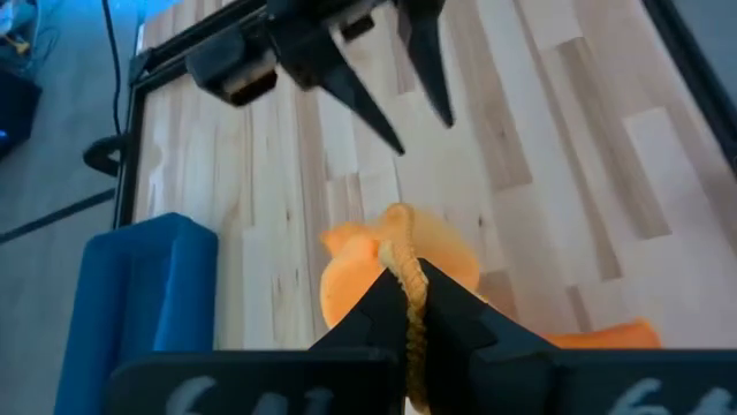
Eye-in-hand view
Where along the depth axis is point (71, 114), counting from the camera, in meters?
2.32 meters

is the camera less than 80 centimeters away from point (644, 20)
Yes

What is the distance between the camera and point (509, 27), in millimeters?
405 millimeters

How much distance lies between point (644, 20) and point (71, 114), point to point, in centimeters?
294 centimeters

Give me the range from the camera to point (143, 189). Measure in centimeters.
60 centimeters

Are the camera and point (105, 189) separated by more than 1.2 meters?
Yes

